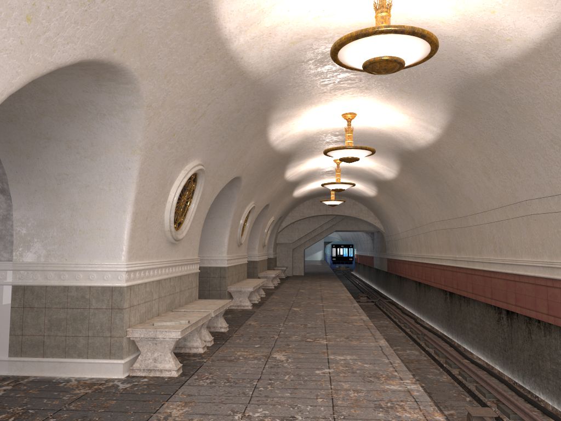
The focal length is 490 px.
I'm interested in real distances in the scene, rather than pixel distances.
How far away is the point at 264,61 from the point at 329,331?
181 inches

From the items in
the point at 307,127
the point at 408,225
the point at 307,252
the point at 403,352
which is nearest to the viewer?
the point at 307,127

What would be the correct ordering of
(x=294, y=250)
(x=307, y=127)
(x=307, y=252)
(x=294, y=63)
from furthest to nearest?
(x=307, y=252) → (x=294, y=250) → (x=307, y=127) → (x=294, y=63)

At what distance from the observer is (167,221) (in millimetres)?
6483

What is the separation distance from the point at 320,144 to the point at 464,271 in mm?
4585

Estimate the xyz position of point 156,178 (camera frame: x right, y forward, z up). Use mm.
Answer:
(-1474, 5772, 374)

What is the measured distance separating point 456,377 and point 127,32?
861 cm

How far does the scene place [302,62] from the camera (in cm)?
647

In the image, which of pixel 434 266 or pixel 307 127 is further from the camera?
pixel 434 266

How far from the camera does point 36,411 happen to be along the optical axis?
162 inches

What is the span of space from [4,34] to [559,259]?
7.23 m

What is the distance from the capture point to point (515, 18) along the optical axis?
487 centimetres

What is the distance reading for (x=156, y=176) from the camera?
5.74 meters

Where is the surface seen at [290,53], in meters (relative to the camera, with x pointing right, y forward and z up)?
(0.12, 6.06, 1.95)

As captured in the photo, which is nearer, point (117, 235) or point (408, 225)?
point (117, 235)

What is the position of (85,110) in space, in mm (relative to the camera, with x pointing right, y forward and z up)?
(-1890, 4703, 968)

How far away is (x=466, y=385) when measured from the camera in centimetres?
878

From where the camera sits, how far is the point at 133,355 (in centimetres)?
548

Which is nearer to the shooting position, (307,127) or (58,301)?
(58,301)

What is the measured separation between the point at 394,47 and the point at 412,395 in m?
3.24

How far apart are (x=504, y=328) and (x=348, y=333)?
3.45 m

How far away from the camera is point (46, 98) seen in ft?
14.9

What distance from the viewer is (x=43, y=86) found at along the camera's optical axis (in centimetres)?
436
